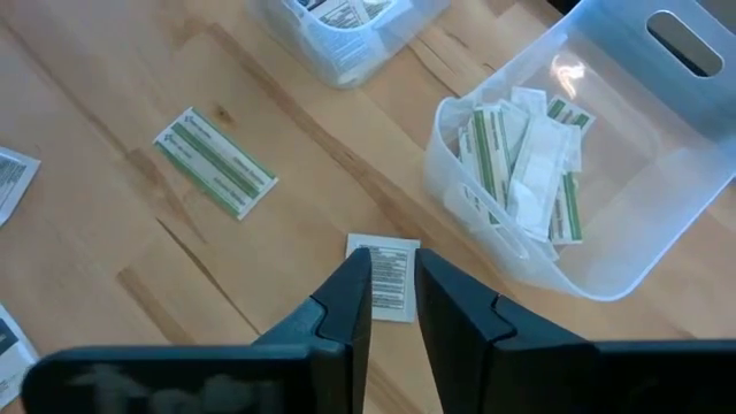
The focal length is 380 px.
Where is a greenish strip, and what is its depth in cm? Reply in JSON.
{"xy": [248, 189], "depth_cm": 26.7}
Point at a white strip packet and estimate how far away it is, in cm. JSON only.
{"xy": [392, 251], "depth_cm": 26.3}
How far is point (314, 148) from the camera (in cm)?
27.8
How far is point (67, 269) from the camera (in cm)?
24.6
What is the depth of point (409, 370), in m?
0.247
